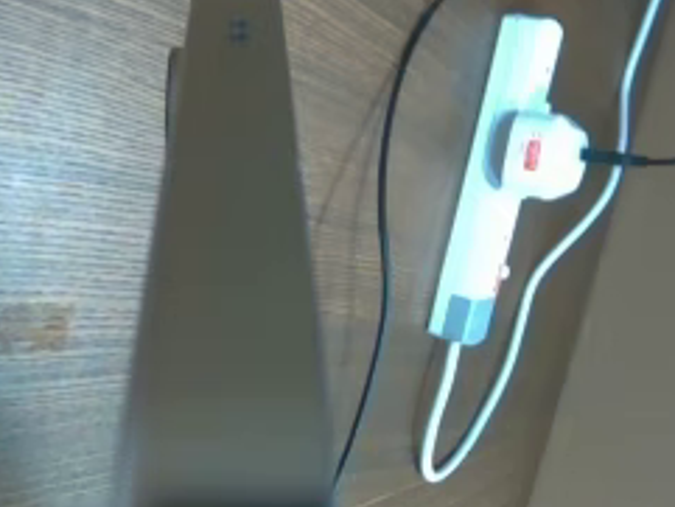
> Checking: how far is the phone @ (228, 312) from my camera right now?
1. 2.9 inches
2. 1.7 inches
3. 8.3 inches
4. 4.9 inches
1.
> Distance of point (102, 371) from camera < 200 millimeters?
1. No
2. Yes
1.
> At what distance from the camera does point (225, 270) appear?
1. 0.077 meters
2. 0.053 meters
1.
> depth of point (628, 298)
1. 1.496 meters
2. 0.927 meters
2.
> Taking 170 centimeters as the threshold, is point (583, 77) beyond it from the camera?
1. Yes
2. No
2.
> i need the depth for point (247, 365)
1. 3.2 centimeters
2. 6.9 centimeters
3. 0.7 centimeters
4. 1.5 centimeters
2.
